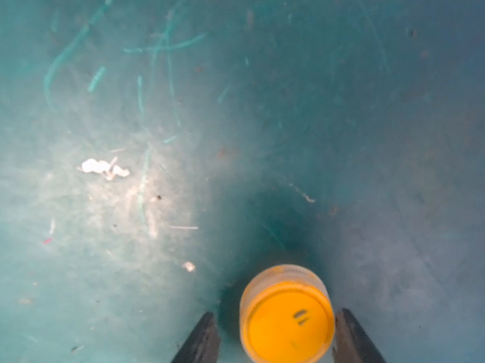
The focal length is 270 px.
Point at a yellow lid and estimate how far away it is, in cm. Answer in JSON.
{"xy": [287, 316], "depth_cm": 8.7}
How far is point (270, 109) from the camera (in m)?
0.09
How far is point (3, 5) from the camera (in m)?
0.08
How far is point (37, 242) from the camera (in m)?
0.09
